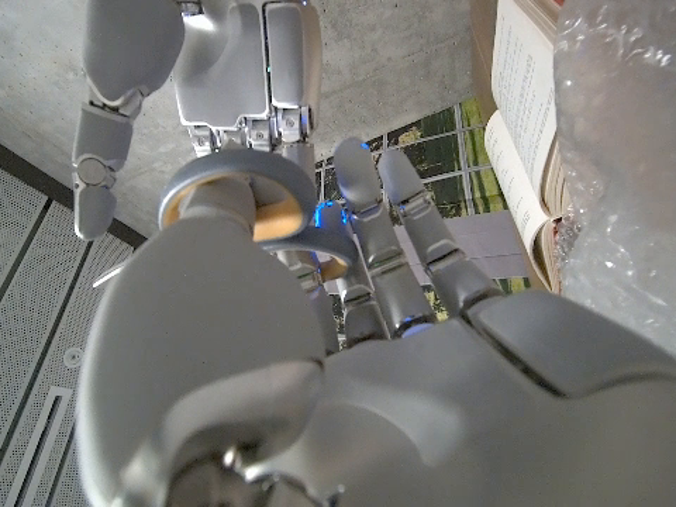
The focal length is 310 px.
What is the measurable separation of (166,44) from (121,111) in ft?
0.123

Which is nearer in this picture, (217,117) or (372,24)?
(217,117)

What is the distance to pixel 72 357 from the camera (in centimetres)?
114.6

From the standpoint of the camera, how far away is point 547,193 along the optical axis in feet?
1.161

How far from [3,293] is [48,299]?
140mm

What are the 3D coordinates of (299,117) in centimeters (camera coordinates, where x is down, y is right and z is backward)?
(-7.4, -2.4, -18.6)

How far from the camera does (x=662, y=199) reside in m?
0.137

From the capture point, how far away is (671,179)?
0.135 meters

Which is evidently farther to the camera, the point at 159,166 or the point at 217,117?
the point at 159,166

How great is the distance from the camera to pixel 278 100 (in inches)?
7.15

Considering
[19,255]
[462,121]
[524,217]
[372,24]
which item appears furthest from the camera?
[19,255]

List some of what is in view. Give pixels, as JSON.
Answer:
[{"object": "handle ring", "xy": [268, 218]}]

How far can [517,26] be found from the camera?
376mm

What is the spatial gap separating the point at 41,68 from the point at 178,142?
393 millimetres

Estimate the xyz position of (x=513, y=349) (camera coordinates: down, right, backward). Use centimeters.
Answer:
(1.7, 3.3, -6.4)

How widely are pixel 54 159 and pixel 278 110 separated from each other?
1.417 meters

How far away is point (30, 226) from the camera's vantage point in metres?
1.077

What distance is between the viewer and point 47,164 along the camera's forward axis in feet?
3.652
